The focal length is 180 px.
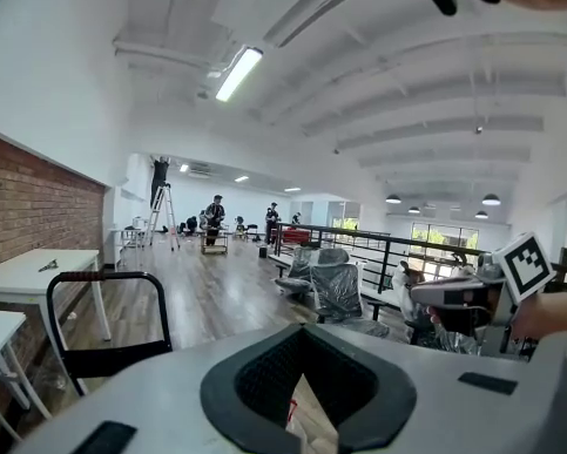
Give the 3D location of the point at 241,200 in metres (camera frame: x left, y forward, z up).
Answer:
(1.414, 5.873, 0.909)

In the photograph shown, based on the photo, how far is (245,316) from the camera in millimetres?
1807

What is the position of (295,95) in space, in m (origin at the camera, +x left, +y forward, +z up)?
(-0.182, 2.920, 2.469)

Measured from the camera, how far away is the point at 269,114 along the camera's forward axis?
3636 mm

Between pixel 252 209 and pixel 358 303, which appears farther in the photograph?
pixel 252 209

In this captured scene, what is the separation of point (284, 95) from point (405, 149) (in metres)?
3.740

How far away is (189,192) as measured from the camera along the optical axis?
5571 mm

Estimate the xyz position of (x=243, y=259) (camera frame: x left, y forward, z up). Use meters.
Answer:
(0.996, 4.314, -0.809)

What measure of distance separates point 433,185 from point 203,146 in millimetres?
6866

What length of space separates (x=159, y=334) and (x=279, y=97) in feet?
13.138

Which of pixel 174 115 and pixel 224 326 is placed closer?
pixel 224 326

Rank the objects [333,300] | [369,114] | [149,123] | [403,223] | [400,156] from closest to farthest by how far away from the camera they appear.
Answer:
1. [333,300]
2. [149,123]
3. [369,114]
4. [400,156]
5. [403,223]

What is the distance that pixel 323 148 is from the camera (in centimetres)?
502.7

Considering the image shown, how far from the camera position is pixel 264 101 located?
318.9 cm

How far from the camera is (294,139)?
4.482m

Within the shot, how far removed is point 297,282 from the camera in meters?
2.196

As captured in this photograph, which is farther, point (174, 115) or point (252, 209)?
point (252, 209)

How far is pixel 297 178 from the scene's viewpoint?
184.59 inches

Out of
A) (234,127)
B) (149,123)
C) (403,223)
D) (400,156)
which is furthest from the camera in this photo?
(403,223)

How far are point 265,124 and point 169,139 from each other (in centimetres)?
218.2

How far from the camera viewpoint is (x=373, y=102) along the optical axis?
290.4 centimetres

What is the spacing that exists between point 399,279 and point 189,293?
2473 millimetres

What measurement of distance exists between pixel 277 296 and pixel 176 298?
134.8 cm
